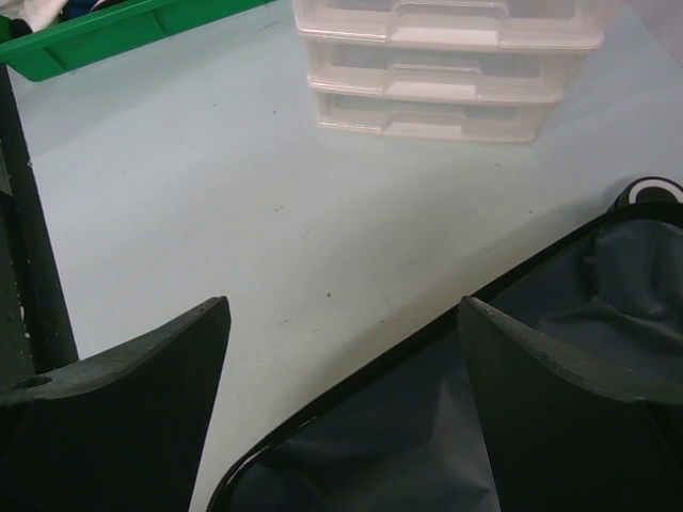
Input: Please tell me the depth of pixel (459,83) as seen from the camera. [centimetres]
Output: 36.5 cm
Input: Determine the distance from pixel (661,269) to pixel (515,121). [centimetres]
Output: 18.3 cm
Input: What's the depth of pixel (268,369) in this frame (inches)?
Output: 15.3 in
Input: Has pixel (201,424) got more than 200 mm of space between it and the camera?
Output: no
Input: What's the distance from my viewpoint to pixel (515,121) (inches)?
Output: 15.9 in
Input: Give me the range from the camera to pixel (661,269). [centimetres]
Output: 32.3 cm
